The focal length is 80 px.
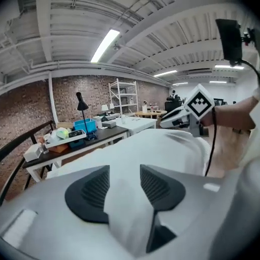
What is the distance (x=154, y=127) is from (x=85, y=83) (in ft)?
8.980

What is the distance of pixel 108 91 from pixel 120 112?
1091mm

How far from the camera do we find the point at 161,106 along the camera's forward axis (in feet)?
19.006

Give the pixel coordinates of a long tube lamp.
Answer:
(106, 44)

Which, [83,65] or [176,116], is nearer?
[176,116]

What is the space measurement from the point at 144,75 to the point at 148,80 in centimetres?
69.3

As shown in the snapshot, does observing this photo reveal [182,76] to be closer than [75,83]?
No

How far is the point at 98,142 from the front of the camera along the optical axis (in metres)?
0.727

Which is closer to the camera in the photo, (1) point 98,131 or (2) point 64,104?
(1) point 98,131

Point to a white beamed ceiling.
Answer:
[58, 30]

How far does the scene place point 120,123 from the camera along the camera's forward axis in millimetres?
1182

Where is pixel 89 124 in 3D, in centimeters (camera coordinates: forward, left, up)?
(95.2, 54.3, 7.1)

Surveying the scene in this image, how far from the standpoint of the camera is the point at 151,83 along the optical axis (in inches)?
180.68

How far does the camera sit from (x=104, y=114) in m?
2.318

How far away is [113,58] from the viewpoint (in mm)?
1901

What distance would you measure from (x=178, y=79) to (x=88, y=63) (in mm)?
5941

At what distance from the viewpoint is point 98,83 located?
2.530 meters

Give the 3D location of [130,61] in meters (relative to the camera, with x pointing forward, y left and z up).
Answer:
(2.713, -0.096, 3.008)

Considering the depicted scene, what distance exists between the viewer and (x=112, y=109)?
2989mm
